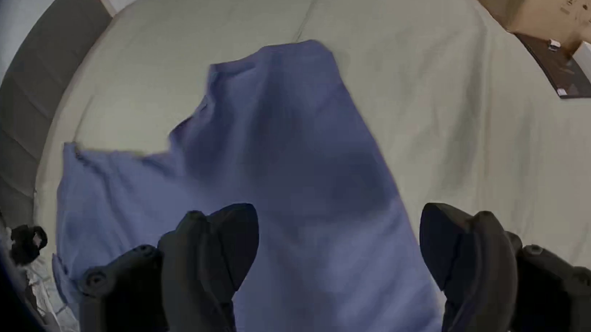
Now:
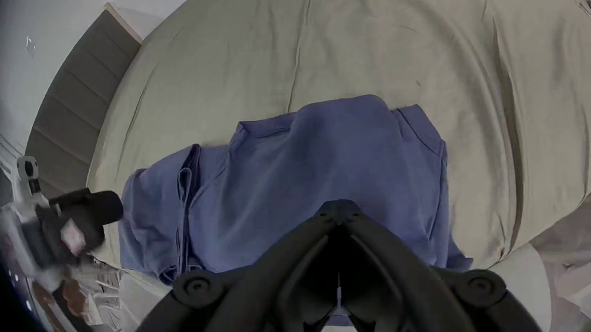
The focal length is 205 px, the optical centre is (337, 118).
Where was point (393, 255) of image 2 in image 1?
on the gripper
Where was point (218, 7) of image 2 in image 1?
[167, 31]
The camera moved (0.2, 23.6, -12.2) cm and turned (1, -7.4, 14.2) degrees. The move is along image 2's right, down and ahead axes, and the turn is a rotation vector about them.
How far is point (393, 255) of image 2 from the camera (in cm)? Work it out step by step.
Match in image 1: it moves with the camera, so can't triangulate
Depth ≈ 6.0 cm
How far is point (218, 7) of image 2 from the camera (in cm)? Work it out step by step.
Match in image 1: (167, 31)
Lens distortion: too large to triangulate
Depth ≈ 47.6 cm
